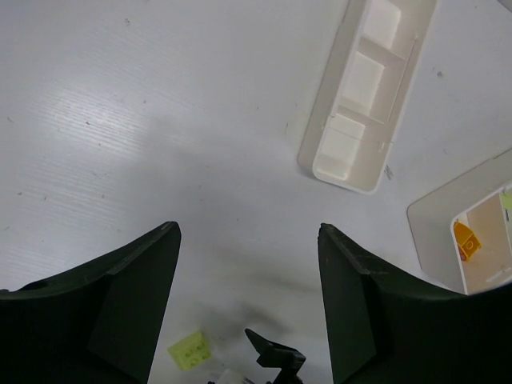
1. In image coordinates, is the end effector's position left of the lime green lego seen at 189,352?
no
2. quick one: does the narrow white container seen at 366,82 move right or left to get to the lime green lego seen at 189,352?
left
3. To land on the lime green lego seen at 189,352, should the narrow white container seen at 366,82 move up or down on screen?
down
